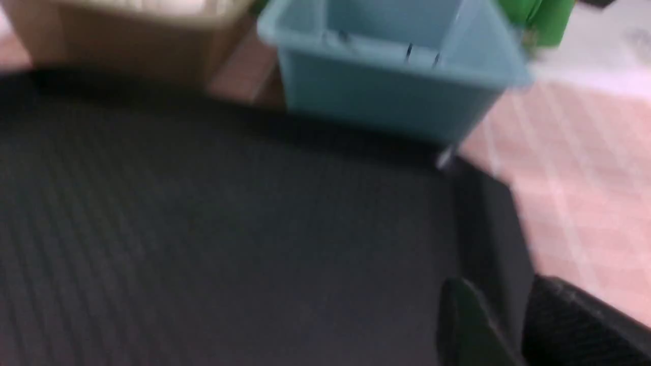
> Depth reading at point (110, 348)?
8.7 in
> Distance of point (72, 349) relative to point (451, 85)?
12.3 in
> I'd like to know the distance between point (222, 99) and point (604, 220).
13.9 in
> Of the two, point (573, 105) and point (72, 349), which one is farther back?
point (573, 105)
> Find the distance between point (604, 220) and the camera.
15.7 in
